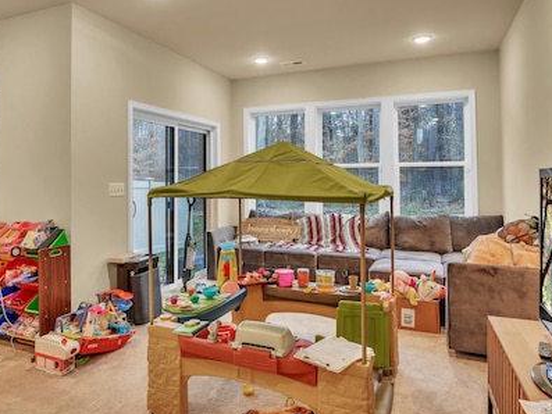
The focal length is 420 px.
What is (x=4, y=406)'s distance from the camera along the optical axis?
231cm

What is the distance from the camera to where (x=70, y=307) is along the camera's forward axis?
3.21m

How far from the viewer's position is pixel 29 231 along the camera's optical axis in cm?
313

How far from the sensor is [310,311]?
2866 millimetres

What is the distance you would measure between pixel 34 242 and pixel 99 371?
1079mm

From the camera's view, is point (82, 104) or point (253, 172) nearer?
point (253, 172)

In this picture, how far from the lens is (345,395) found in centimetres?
184

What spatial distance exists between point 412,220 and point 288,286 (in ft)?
8.23

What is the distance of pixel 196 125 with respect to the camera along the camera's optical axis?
5096 mm

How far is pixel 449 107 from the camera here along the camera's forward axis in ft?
16.9

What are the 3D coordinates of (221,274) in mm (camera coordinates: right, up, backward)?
(-443, -530, -3336)

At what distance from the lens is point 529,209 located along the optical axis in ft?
11.9

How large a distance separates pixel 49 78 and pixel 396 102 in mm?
3842

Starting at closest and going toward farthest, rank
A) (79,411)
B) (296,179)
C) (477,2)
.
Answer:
(296,179) < (79,411) < (477,2)

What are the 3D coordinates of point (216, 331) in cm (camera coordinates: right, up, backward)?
(-31, -63, -215)

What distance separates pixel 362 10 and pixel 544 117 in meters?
1.59

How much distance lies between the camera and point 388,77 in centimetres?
517

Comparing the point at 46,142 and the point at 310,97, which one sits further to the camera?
the point at 310,97

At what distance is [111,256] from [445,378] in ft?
8.84

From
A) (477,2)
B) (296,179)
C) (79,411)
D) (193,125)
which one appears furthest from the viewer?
(193,125)

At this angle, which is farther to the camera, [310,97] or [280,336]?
[310,97]

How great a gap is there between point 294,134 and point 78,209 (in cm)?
325

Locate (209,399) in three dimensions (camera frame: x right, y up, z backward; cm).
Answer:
(-40, -111, -247)
